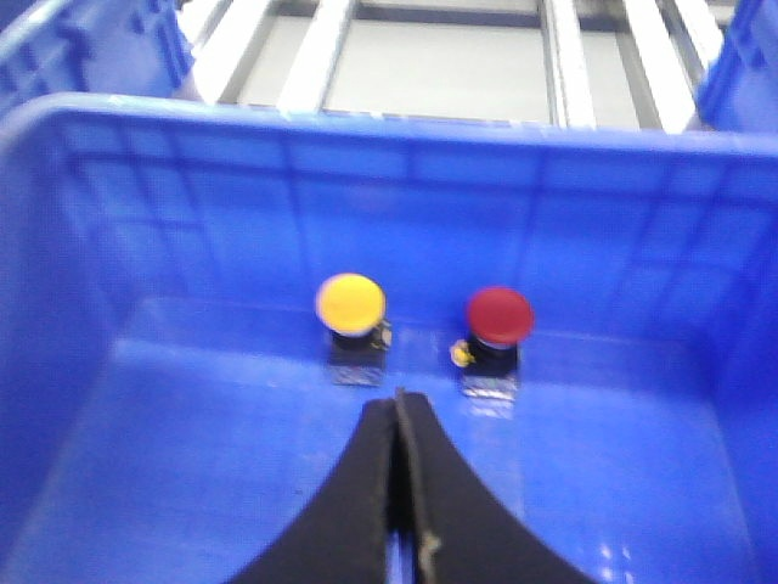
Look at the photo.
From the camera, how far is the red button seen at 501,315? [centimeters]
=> 32.8 cm
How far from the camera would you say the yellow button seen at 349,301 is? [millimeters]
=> 331 mm
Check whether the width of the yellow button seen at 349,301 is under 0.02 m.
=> No
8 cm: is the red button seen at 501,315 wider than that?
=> No
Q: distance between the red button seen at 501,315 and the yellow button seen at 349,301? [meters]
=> 0.084 m
